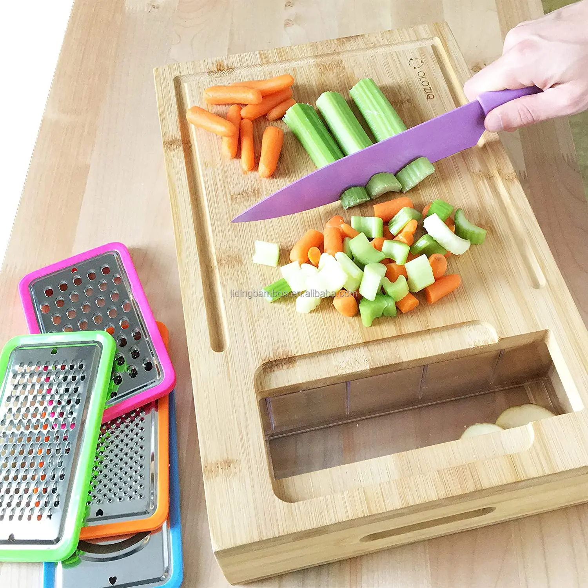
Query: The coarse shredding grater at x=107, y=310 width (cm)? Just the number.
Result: 9.8
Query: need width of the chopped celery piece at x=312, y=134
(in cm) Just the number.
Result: 2.4
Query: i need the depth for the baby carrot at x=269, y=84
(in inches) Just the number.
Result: 30.9
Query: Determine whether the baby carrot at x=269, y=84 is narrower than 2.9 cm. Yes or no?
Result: yes
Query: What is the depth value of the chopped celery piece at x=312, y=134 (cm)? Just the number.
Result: 76.3
